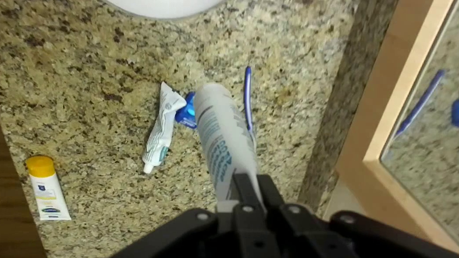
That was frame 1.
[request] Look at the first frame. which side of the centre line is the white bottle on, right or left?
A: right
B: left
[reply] B
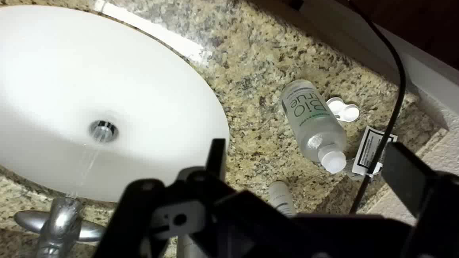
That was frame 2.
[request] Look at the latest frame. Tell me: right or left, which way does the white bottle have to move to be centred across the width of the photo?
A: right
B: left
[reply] B
